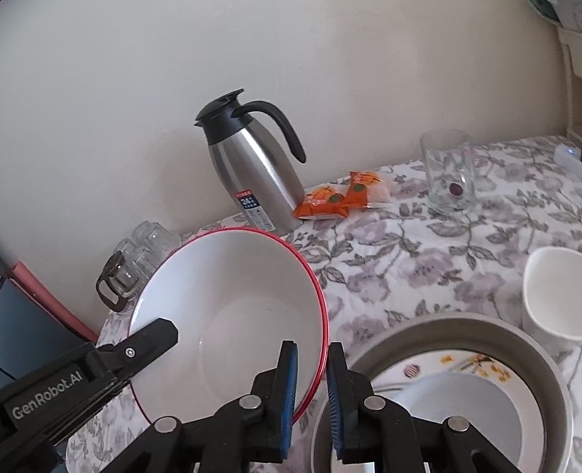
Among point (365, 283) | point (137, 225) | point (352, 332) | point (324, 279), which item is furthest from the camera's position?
point (137, 225)

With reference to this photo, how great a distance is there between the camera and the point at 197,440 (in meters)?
0.059

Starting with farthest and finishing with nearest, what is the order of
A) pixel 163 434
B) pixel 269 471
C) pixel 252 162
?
1. pixel 252 162
2. pixel 269 471
3. pixel 163 434

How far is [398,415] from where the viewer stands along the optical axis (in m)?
0.063

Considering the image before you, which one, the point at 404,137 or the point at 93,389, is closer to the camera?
the point at 93,389

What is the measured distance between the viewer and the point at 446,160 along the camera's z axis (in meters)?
0.320

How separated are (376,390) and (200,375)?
0.491 ft

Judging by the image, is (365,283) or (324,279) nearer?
(365,283)

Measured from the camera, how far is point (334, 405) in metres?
0.076

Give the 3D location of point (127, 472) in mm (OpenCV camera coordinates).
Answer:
(-44, 57, 41)

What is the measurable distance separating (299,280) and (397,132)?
50.5 cm

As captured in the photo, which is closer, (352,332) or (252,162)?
(352,332)

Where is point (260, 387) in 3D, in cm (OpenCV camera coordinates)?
(-1.1, 5.1, 8.4)

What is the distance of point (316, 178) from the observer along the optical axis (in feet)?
2.001

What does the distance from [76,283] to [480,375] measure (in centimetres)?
142.3

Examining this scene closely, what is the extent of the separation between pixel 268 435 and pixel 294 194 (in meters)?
0.454

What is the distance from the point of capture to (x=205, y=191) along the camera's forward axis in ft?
2.158

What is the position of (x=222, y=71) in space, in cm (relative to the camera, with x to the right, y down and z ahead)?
(-14.1, -33.7, 47.4)

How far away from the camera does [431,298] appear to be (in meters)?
0.295

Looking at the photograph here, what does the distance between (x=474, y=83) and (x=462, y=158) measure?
0.283 m

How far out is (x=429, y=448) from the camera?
5.2 cm

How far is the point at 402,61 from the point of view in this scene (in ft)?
1.388

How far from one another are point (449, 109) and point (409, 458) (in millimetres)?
608
